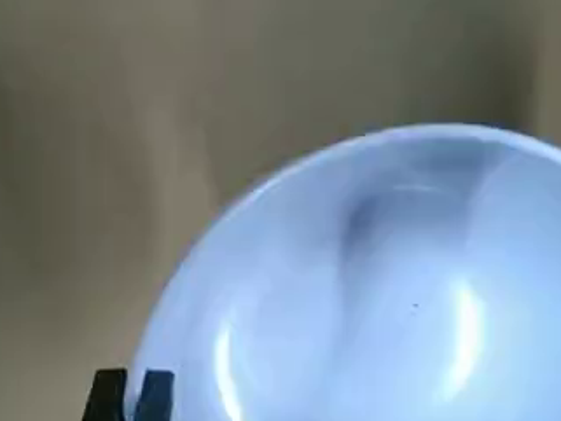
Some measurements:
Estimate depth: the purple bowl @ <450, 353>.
186mm
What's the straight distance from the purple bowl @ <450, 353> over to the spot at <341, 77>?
118mm
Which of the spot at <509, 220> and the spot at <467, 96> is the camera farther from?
the spot at <467, 96>
